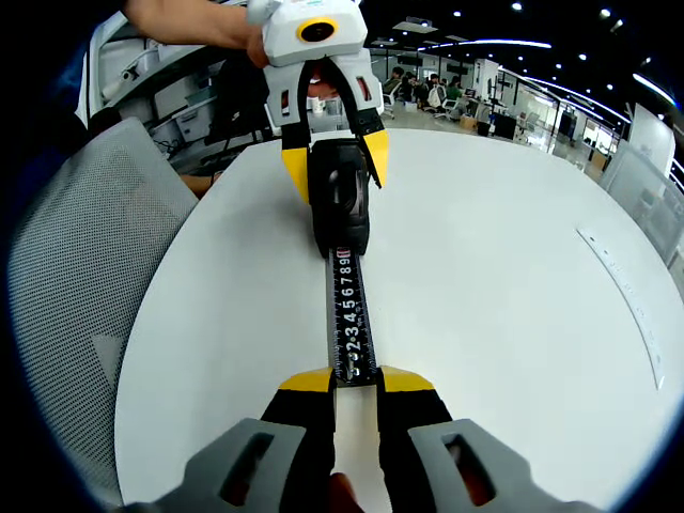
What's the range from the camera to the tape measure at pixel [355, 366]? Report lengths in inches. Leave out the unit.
4.5
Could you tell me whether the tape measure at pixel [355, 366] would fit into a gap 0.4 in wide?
no
